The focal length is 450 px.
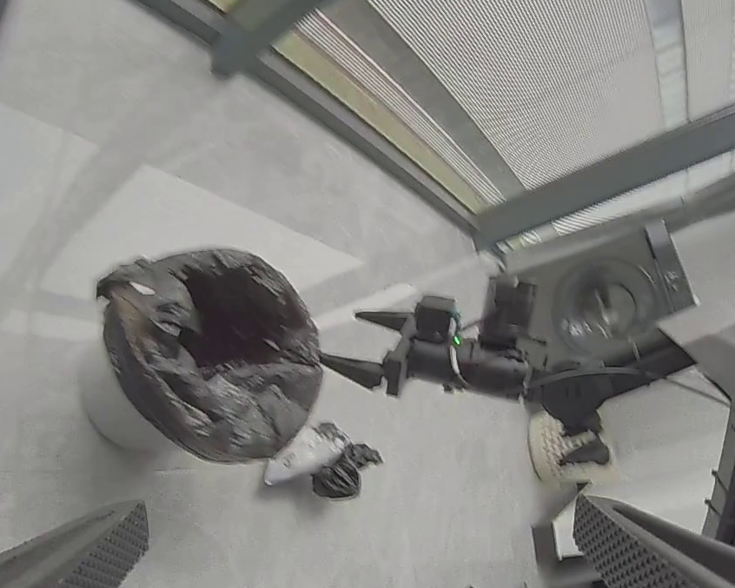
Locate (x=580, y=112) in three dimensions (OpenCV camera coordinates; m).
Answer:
(0.765, -0.643, 1.449)

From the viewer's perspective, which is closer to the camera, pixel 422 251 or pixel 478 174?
pixel 422 251

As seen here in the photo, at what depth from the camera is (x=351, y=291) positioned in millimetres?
1115

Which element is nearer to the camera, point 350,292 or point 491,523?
point 350,292

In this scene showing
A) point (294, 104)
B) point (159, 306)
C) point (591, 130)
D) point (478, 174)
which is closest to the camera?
point (159, 306)

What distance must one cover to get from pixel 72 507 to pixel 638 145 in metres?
2.080

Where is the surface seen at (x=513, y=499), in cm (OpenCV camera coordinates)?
(53.8, 75.7, 153.3)

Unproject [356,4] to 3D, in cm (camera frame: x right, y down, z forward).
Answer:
(-2.4, -71.3, 98.7)

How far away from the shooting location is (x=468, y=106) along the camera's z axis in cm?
138.9

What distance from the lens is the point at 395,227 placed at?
143.9 centimetres

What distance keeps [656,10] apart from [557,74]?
14.15 inches

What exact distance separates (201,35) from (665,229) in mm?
1827

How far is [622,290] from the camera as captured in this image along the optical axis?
1.761 meters

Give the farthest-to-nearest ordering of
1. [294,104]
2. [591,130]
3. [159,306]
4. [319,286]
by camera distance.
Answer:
[591,130] → [294,104] → [319,286] → [159,306]

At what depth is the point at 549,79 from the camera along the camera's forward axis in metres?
1.287

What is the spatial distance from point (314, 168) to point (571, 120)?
98.7 cm

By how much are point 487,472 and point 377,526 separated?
2.120 feet

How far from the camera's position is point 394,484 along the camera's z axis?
39.62 inches

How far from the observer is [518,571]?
4.585 feet

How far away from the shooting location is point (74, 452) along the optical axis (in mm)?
486

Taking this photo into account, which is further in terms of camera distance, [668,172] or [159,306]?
[668,172]

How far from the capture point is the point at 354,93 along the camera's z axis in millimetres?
1288

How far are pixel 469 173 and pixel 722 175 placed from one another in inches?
47.89
